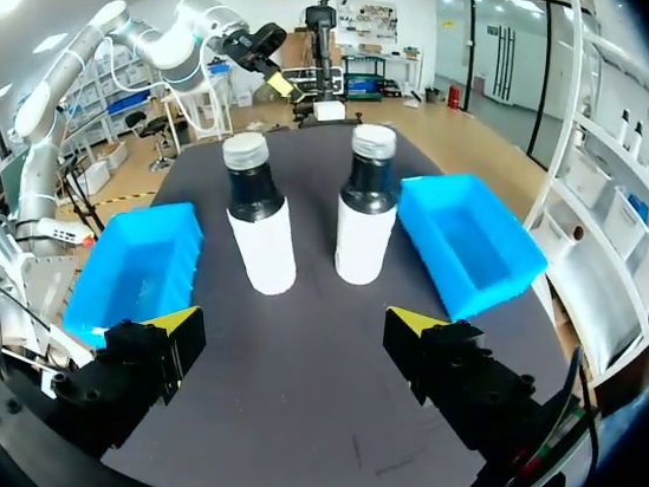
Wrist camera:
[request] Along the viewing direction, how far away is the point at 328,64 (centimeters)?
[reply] 202.0 centimeters
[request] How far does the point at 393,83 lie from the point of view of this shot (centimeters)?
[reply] 363.2 centimeters
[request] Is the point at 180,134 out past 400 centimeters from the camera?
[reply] no
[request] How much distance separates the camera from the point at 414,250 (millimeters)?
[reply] 376 millimeters
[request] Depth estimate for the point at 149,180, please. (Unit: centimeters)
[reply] 192.5 centimeters
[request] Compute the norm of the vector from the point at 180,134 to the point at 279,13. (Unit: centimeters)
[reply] 263.5 centimeters
